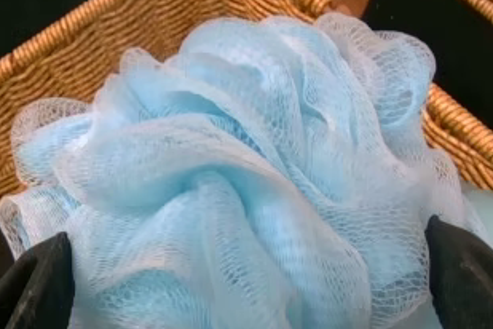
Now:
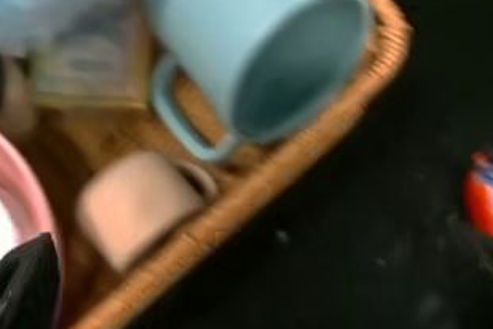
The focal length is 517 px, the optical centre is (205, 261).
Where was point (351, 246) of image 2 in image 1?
out of view
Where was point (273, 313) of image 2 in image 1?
out of view
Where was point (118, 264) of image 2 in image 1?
out of view
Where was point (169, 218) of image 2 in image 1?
out of view
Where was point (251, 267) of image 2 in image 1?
out of view
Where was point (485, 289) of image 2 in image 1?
on the gripper
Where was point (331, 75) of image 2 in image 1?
out of view
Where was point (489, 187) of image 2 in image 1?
out of view
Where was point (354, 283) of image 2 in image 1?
out of view
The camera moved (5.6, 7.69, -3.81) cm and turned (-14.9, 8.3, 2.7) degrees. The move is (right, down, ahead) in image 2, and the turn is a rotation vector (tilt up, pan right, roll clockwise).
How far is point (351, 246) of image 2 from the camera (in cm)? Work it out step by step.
Same point in image 1: out of view, so can't triangulate
Depth ≈ 28.9 cm
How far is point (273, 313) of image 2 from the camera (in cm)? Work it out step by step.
Same point in image 1: out of view, so can't triangulate
Depth ≈ 28.8 cm
